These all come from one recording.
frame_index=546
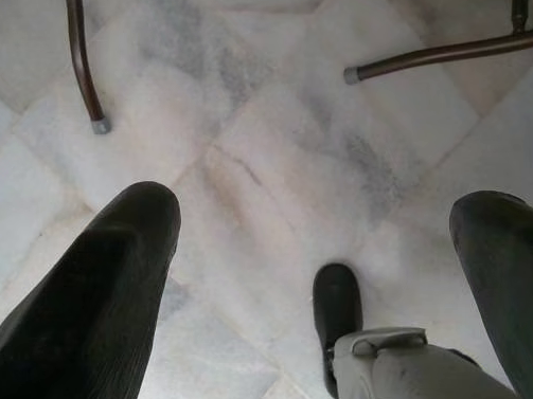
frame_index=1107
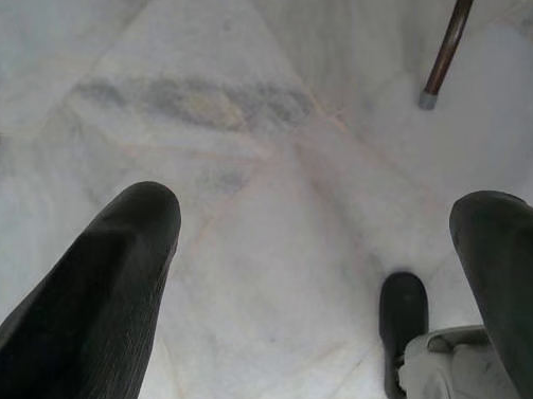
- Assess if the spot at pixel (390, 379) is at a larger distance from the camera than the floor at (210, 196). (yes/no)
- no
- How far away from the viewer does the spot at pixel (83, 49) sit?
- That's 0.713 m.
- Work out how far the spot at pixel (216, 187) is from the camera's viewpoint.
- Roughly 0.670 m from the viewpoint.
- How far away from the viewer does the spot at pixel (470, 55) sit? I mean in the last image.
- The spot at pixel (470, 55) sits about 0.637 m away.
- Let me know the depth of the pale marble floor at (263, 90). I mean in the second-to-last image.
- It's about 0.668 m away.
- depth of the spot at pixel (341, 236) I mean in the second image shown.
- Close to 0.642 m.
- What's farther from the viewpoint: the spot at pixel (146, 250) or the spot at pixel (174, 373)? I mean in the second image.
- The spot at pixel (174, 373).
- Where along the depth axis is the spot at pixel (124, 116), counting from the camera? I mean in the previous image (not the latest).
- Estimated at 0.685 m.
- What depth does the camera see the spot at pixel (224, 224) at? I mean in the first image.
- 0.660 m from the camera.
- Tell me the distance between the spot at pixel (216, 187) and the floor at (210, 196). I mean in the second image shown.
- Estimated: 0.018 m.
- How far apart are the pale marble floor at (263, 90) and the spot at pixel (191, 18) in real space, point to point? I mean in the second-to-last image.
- Around 0.167 m.
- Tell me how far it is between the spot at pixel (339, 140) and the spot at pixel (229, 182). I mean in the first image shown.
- Roughly 0.180 m in a straight line.
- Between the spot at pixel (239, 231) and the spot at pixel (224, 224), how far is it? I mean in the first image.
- Roughly 0.027 m.
